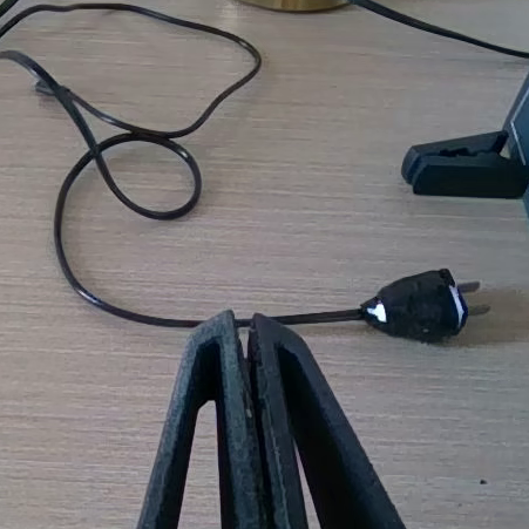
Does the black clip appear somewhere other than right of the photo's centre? No
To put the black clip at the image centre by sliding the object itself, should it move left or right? Left
